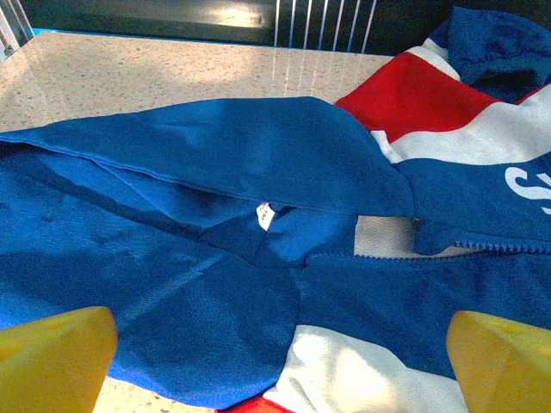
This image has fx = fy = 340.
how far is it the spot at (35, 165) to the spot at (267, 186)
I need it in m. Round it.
0.13 meters
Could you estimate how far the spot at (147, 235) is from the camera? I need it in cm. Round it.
17 centimeters
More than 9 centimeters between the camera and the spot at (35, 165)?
Yes
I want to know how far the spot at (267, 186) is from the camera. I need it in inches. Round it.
8 inches
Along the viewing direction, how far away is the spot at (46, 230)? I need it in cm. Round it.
15 centimeters
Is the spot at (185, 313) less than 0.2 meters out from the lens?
Yes
